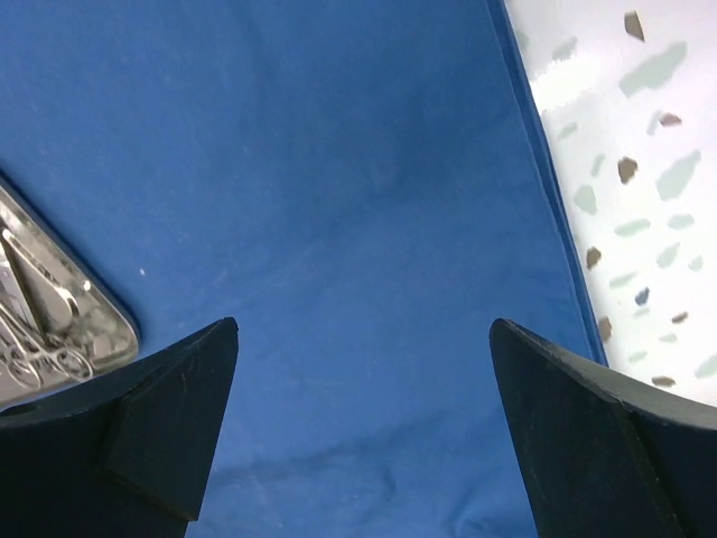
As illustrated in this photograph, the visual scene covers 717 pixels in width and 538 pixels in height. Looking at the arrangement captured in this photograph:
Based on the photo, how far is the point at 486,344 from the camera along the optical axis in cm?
26.3

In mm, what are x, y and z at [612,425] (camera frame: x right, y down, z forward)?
(43, 26, 76)

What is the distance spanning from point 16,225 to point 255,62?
174mm

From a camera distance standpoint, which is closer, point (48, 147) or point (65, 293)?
point (48, 147)

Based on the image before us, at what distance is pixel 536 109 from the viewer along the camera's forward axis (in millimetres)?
194

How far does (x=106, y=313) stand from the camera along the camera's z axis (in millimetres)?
276

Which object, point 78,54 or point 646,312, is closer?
point 78,54

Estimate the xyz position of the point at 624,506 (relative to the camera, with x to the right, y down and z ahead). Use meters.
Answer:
(0.043, 0.038, 0.073)

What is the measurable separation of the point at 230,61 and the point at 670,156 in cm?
20.3

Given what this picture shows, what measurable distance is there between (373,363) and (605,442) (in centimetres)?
21.0

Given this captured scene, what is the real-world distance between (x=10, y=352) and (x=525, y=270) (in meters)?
0.349

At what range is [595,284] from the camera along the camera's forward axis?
0.242m

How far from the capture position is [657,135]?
195mm

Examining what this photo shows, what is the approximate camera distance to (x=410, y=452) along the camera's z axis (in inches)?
13.06

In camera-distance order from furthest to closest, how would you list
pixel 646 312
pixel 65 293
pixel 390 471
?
pixel 390 471
pixel 65 293
pixel 646 312

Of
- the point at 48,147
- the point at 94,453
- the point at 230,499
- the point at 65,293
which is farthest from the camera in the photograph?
the point at 230,499

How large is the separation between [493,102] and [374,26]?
2.33 inches

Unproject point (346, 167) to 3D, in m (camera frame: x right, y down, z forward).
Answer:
(-0.010, -0.052, 0.211)

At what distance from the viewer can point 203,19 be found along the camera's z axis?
0.182m

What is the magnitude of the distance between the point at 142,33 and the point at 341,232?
0.407 feet

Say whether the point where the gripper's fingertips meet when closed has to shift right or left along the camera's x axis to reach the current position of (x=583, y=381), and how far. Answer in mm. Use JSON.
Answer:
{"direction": "right", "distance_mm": 45}

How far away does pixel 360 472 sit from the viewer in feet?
1.165

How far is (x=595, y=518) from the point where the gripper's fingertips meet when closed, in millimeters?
85

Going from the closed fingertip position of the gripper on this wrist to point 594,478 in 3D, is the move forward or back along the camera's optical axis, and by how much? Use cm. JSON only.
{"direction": "back", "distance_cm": 6.7}

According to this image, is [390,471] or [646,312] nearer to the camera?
[646,312]

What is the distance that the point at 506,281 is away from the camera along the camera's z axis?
0.237 m

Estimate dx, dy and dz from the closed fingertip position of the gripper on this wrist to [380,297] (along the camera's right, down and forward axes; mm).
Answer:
(9, -6, 102)
